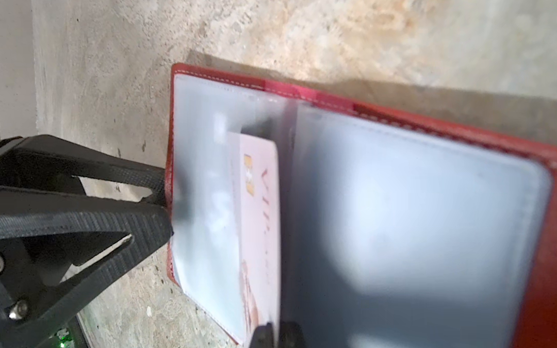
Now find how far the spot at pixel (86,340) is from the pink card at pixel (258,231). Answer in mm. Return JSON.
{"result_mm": 373}

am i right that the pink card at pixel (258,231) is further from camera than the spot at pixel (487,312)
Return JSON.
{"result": true}

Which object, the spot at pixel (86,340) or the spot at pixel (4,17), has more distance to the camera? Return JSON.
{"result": "spot at pixel (4,17)"}

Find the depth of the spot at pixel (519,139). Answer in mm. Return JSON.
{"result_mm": 68}

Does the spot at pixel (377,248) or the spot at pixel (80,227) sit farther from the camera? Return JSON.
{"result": "spot at pixel (80,227)"}

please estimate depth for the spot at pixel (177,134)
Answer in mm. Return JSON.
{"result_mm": 166}

